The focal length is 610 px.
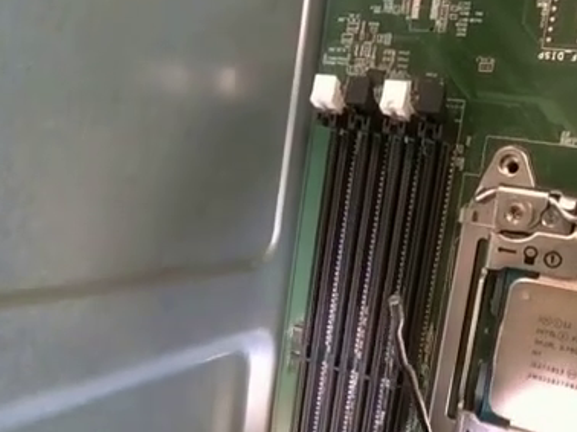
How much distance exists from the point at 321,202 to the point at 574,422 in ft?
0.308

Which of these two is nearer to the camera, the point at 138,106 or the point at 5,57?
the point at 5,57

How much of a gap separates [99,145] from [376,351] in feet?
0.316

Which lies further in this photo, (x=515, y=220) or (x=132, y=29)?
(x=515, y=220)

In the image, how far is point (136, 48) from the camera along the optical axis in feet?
0.431

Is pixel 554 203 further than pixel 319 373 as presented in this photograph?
No

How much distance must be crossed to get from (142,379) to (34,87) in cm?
7.2

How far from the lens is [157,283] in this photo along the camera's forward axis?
0.147 m

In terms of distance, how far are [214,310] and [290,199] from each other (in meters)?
0.042

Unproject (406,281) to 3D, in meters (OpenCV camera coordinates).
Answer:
(0.034, 0.019, 0.170)

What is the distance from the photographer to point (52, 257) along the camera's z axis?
121mm

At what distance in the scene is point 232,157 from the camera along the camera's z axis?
16.4 cm

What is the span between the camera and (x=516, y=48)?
15.6 cm

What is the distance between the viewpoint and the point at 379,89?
16.2cm

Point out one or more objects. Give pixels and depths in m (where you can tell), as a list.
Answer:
- grey case wall (99,283): 0.131 m
- thin wire locking lever (405,357)

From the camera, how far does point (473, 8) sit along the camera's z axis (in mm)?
163

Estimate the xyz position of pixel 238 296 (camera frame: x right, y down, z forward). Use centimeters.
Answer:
(-1.4, 2.4, 17.6)

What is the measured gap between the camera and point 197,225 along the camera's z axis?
0.510ft
